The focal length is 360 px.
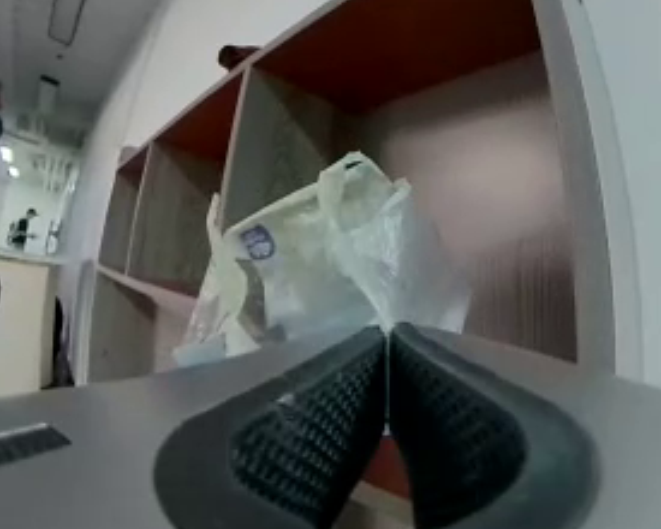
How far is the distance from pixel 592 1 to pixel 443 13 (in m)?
0.130

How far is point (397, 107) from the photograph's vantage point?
1.081 feet

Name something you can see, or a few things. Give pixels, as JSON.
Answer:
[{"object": "pack", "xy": [311, 246]}]

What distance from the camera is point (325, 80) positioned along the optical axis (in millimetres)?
307

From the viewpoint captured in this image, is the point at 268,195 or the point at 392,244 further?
the point at 268,195

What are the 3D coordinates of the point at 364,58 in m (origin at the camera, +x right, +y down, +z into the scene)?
(0.025, -0.167, 0.264)

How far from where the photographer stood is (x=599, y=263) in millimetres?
91

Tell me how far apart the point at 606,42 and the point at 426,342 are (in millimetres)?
254

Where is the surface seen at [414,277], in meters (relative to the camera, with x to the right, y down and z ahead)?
(0.027, 0.005, 0.120)

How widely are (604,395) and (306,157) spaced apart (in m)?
0.312

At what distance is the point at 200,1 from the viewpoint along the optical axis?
3.695 feet

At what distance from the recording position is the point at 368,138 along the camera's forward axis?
357mm

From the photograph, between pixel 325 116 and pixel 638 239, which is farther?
pixel 325 116

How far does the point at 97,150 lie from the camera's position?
2454 mm

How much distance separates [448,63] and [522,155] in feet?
0.331

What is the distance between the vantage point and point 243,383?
0.084 metres

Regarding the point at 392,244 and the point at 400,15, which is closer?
the point at 392,244

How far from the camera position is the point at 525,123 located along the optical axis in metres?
0.232
